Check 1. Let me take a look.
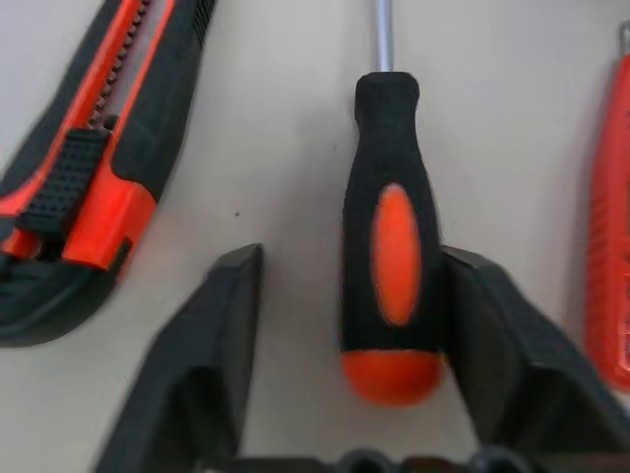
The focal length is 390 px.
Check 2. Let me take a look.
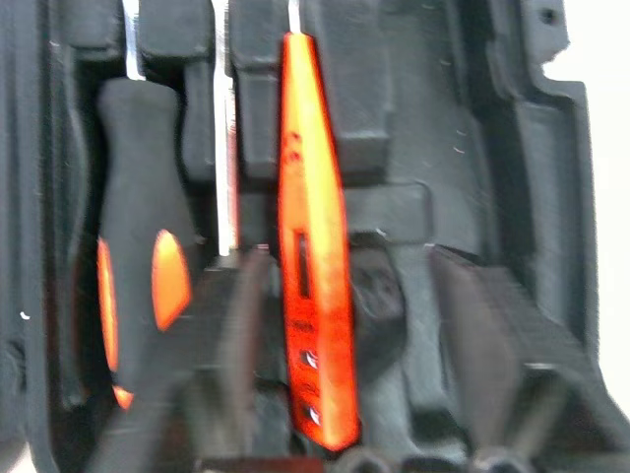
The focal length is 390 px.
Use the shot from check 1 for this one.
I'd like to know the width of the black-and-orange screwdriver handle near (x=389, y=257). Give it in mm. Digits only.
22
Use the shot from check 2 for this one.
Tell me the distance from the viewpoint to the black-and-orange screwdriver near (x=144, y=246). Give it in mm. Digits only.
92
